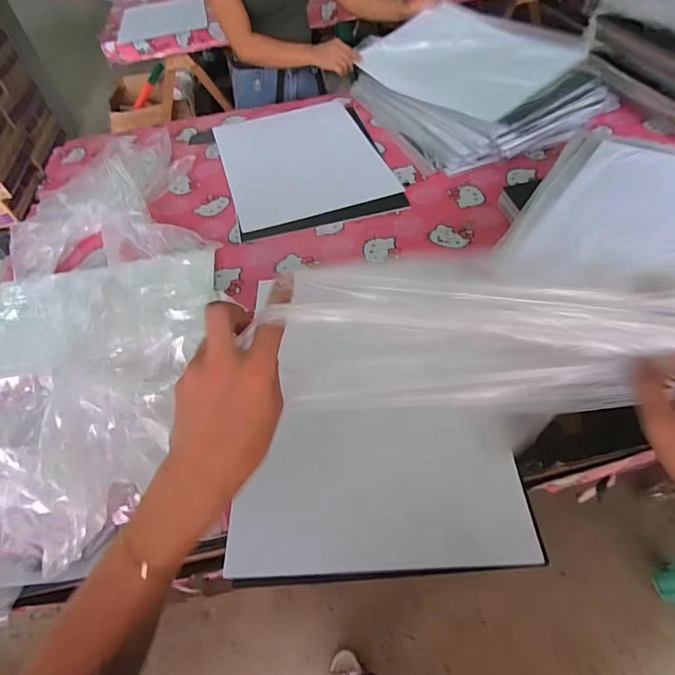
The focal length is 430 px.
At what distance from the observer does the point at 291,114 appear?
133.1 centimetres

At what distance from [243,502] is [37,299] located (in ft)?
2.095

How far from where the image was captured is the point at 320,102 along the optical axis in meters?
1.361

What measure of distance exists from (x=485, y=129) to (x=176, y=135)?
2.854 feet

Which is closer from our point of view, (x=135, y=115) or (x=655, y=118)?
(x=655, y=118)

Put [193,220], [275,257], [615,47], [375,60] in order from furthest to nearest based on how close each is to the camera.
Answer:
[375,60]
[615,47]
[193,220]
[275,257]

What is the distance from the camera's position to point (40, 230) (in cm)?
97.8

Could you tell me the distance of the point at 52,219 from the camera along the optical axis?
1007 millimetres

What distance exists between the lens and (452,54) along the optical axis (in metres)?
1.266

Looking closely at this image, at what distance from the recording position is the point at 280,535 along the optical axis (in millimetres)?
579

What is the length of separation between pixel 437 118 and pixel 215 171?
603 millimetres

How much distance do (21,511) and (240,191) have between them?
79.7 centimetres

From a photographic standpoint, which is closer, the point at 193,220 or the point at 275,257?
the point at 275,257

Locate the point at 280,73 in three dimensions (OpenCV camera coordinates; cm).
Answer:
(-19.7, -90.9, 149.0)

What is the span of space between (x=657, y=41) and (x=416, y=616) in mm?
1615

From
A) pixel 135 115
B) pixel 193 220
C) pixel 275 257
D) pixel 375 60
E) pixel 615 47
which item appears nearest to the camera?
pixel 275 257

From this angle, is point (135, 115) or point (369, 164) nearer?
point (369, 164)

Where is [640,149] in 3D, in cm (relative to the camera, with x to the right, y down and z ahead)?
(61.7, -38.3, 88.3)

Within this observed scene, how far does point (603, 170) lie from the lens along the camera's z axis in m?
0.844

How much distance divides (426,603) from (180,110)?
2622 mm

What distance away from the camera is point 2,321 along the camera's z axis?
83.1 cm

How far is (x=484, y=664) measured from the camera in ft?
3.865

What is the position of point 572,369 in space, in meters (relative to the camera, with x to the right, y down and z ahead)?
(0.195, 0.026, 0.359)
